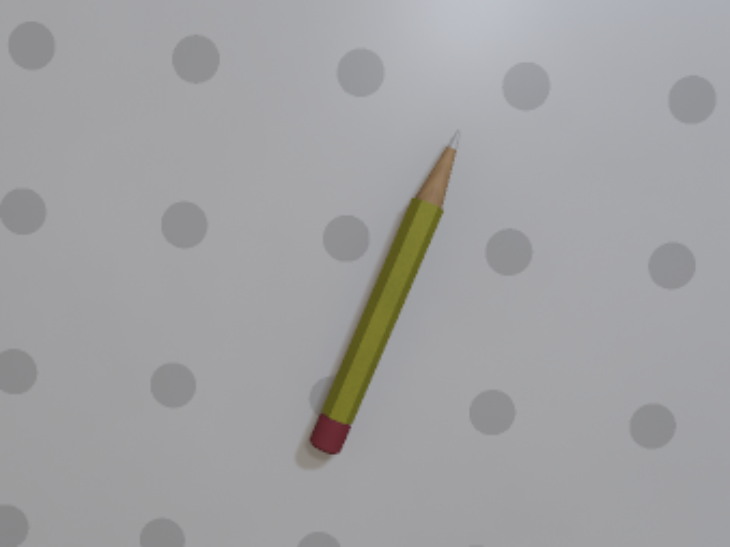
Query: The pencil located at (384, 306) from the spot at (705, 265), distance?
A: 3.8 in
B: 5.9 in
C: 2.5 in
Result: A
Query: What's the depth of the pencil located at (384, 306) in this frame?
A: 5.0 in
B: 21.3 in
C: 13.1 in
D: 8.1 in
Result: D
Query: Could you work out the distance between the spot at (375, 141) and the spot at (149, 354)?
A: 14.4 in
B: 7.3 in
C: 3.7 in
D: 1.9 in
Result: C
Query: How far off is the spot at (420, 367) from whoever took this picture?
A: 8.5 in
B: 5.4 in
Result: A
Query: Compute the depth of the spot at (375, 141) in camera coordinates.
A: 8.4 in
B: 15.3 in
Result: A
